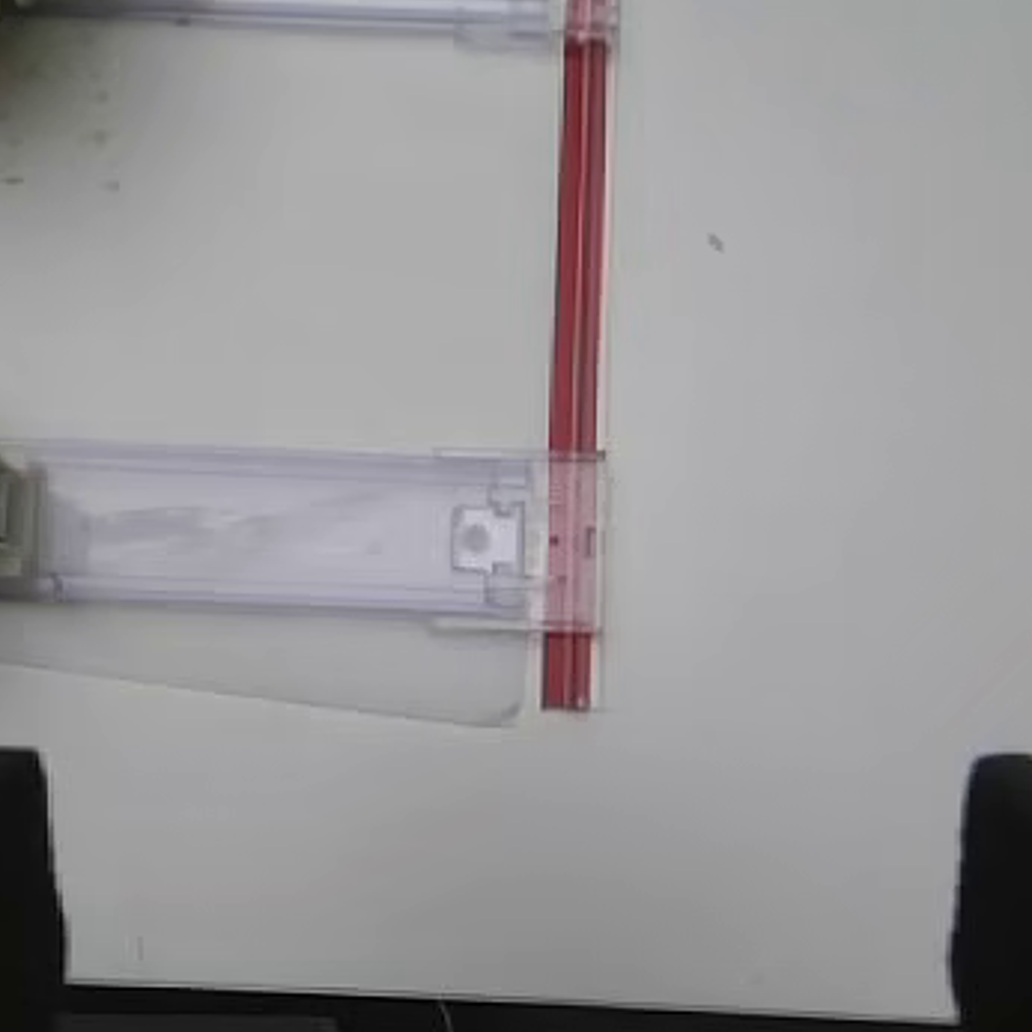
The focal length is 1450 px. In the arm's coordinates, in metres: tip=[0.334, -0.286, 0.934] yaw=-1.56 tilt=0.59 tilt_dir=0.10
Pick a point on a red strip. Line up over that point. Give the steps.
Red strip: at (583, 120)
Going straight down, the gripper lands at: (551, 808)
Error right in the image ≈ 0.007 m
Error up in the image ≈ 0.151 m
Image right, in the arm's axes = (cos(yaw), sin(yaw)) = (cos(-1.56), sin(-1.56)) = (0.011, -1.000)
Image up, in the arm's axes = (-sin(yaw), cos(yaw)) = (1.000, 0.011)
Move = error right × image right + error up × image up = 0.007 × (0.011, -1.000) + 0.151 × (1.000, 0.011) = (0.151, -0.005) m
Goal = tip + move = (0.334, -0.286) + (0.151, -0.005) = (0.485, -0.291) m
Length of the move = √(0.151² + (-0.005)²) = 0.151 m
Already lined up (within 0.02 m)? 0.151 ≥ 0.02, so no
